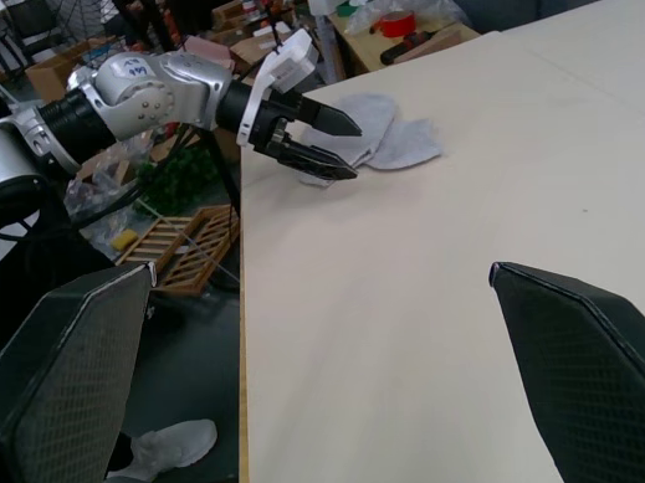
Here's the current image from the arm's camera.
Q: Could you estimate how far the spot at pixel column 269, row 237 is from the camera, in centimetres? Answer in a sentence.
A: Along the camera's viewing axis, the spot at pixel column 269, row 237 is 45.7 cm out.
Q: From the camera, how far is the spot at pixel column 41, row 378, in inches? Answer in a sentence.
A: The range from the camera to the spot at pixel column 41, row 378 is 2.3 in.
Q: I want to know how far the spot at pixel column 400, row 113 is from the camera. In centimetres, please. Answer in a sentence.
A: In camera coordinates, the spot at pixel column 400, row 113 has a depth of 56.3 cm.
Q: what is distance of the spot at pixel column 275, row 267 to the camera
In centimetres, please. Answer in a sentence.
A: Seen from the camera, the spot at pixel column 275, row 267 lies at a depth of 42.2 cm.
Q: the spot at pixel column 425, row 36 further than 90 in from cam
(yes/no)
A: No
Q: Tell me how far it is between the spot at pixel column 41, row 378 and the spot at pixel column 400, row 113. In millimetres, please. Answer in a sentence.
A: In the real scene, the spot at pixel column 41, row 378 and the spot at pixel column 400, row 113 are separated by 545 mm, point to point.
